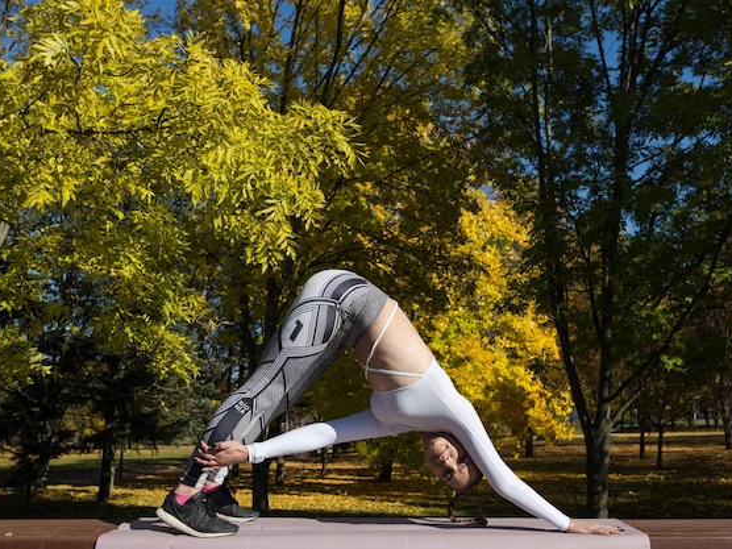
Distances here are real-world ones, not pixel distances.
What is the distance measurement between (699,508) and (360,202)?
9749mm

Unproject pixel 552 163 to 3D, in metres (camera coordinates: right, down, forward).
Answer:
(2.49, -1.48, 9.48)

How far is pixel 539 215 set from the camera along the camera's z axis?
9455mm

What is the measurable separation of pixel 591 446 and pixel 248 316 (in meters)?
6.14

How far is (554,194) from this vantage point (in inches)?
366

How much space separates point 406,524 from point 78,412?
1557 cm

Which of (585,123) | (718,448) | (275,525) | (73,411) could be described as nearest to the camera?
(275,525)

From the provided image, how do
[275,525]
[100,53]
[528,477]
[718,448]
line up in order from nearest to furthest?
[275,525] < [100,53] < [528,477] < [718,448]

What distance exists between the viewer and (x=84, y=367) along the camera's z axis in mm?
15809

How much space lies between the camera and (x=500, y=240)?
16964mm

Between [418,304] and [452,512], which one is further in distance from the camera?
[418,304]

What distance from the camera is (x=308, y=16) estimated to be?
11.4 m

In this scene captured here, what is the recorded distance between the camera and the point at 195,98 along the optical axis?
5.46 meters

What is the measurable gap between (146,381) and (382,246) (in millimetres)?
7445

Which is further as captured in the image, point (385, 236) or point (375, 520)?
point (385, 236)

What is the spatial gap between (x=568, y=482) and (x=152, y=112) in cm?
1672

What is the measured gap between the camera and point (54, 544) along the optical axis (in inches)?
139

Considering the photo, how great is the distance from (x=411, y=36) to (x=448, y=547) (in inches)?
377

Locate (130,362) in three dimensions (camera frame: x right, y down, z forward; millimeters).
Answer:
(-5224, 1962, 15949)

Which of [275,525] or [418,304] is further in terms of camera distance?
[418,304]

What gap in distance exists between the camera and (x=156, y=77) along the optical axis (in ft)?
18.5

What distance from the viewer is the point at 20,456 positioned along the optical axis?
15029 millimetres

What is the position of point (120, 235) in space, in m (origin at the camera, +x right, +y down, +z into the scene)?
(-2.46, -0.40, 7.18)
